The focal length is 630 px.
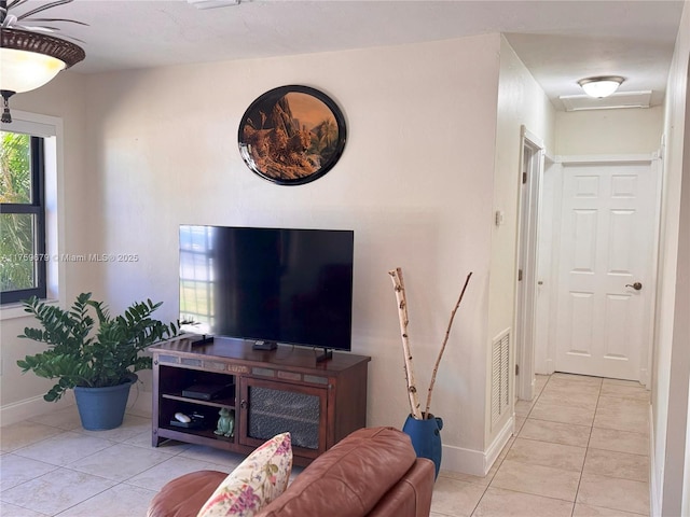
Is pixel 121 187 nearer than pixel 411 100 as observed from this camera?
No

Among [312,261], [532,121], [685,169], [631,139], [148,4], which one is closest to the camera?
[685,169]

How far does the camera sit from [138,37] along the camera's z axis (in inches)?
140

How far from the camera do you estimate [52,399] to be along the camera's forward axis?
12.5 ft

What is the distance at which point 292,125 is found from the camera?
12.6 ft

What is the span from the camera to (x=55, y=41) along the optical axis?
2.06 metres

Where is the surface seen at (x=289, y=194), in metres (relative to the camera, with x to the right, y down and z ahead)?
(-0.35, -0.40, 3.93)

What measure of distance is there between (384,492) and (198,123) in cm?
315

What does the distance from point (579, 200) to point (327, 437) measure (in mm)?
3576

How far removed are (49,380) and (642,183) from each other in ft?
16.6

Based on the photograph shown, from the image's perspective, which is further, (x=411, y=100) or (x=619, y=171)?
(x=619, y=171)

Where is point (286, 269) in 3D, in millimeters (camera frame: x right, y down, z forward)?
(-335, 65, 3570)

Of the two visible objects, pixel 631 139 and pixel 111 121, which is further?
pixel 631 139

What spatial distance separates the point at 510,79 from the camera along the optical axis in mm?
3613

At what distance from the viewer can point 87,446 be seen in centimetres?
380

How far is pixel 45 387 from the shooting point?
4.45m

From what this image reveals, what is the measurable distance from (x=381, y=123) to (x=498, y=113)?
67 cm

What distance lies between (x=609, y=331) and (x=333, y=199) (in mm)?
3258

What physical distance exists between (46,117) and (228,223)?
1522 mm

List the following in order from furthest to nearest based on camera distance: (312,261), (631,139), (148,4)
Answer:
(631,139), (312,261), (148,4)

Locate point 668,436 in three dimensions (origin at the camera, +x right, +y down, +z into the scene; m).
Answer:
(1.29, 0.71, 2.50)

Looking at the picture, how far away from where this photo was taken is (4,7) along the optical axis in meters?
2.05

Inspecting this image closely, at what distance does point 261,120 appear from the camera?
3.94m
